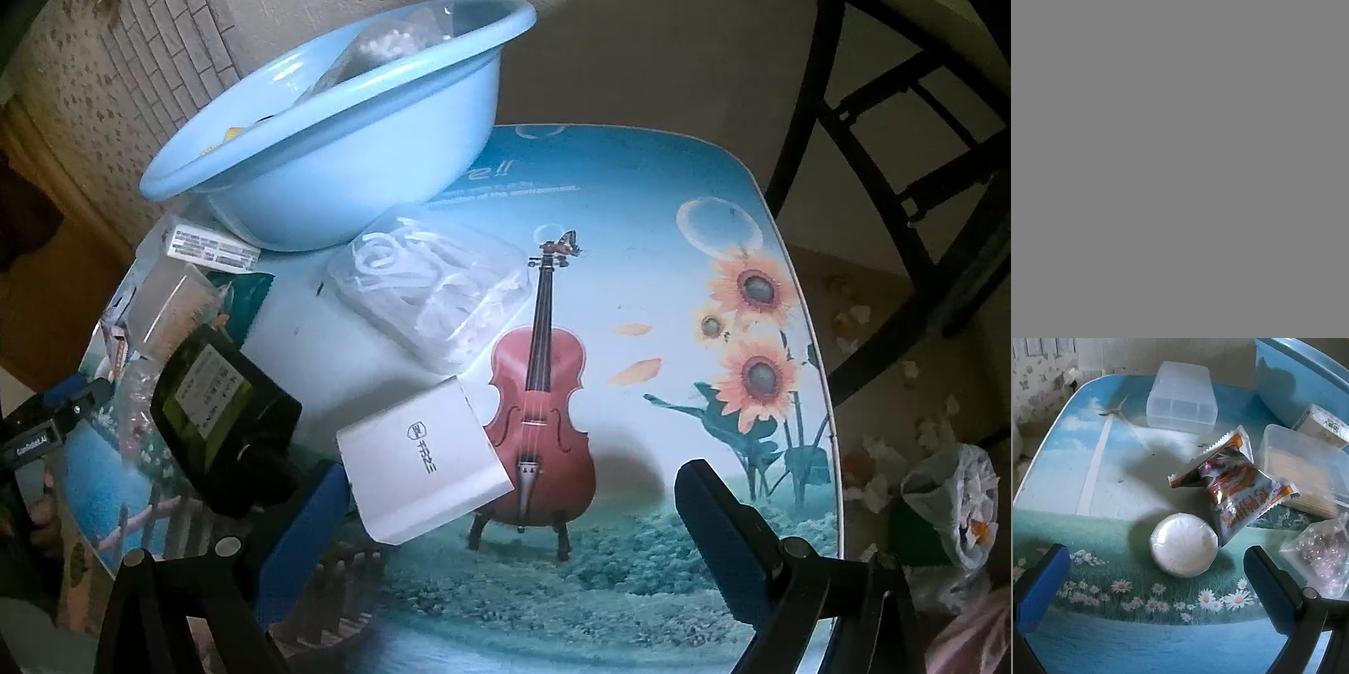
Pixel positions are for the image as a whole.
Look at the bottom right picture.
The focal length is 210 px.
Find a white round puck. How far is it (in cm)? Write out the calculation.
Position in the image: (1184, 544)
Edge pixels: (1153, 529), (1213, 561)
Apparent size = √((1213 - 1153)² + (561 - 529)²) = 68 px
Real size ≈ 3.8 cm
Depth = focal length · real size / apparent size = 210 · 3.8 / 68 = 11.7 cm
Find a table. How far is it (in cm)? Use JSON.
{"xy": [1071, 476], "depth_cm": 14.9}
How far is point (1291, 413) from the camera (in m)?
0.178
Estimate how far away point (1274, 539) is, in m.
0.124
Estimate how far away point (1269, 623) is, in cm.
9.0
